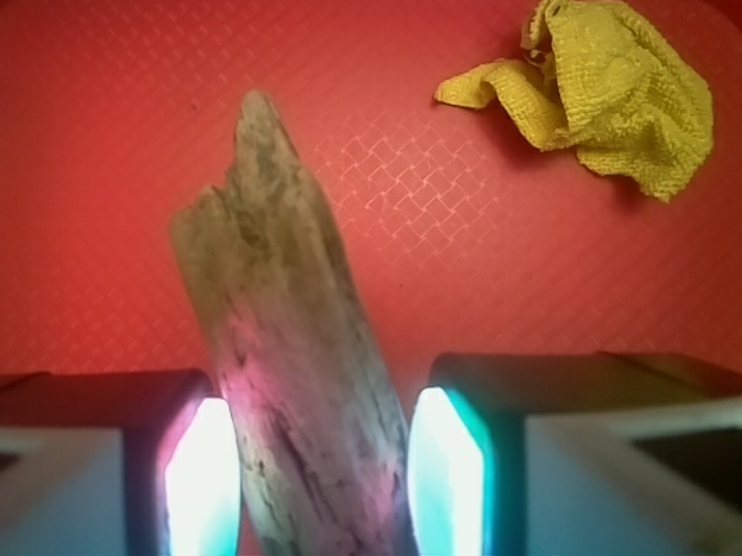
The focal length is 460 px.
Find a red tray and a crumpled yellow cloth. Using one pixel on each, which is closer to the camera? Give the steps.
Red tray: pixel (88, 165), depth: about 21.0 cm
Crumpled yellow cloth: pixel (605, 87), depth: about 14.1 cm
Comparison: 14.1 < 21.0
Closer: crumpled yellow cloth
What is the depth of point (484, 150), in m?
0.188
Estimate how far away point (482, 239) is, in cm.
18.7
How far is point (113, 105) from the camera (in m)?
0.209
